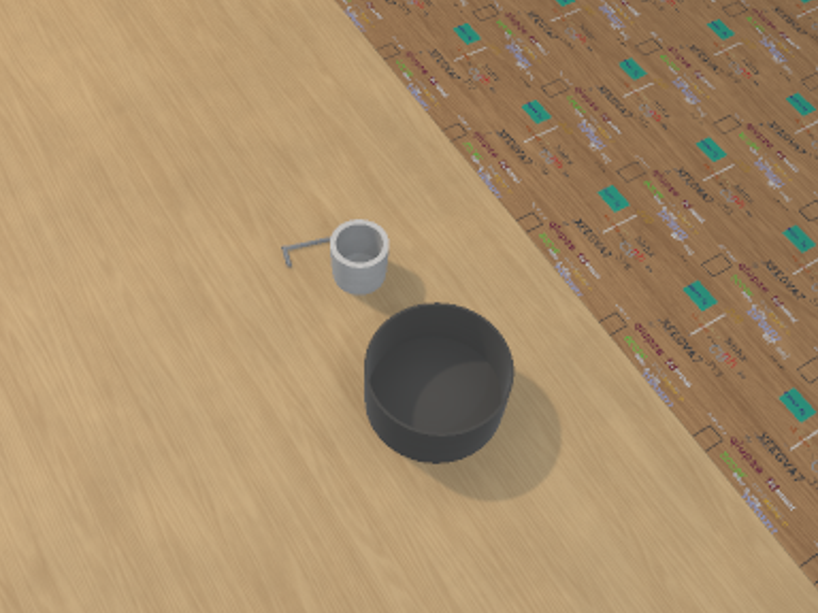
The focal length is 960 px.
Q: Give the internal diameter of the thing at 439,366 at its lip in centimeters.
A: 11 centimeters
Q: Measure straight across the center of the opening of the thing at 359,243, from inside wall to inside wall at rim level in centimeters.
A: 4 centimeters
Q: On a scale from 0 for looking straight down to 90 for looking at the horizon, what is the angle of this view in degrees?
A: 32°
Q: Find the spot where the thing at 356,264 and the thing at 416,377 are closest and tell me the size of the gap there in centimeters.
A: 5 centimeters
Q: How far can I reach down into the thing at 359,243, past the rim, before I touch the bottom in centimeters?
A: 4 centimeters
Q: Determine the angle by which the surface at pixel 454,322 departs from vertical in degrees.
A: 1°
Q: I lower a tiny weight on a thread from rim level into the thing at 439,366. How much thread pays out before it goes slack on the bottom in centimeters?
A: 5 centimeters
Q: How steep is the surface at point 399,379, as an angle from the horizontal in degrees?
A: 0°
